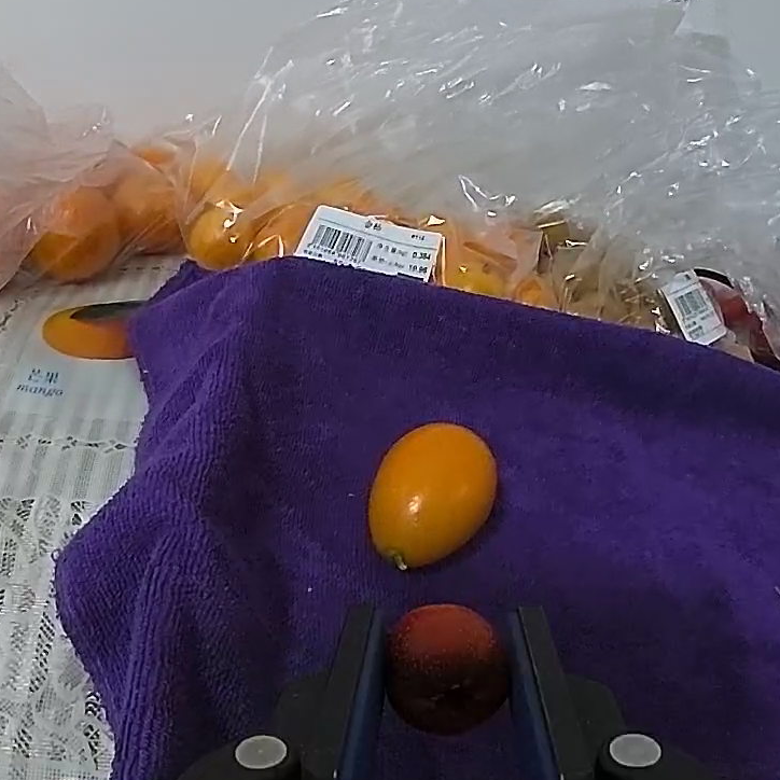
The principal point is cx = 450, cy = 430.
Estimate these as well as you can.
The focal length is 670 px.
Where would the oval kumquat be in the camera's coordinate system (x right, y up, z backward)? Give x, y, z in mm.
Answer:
(-3, -10, -168)
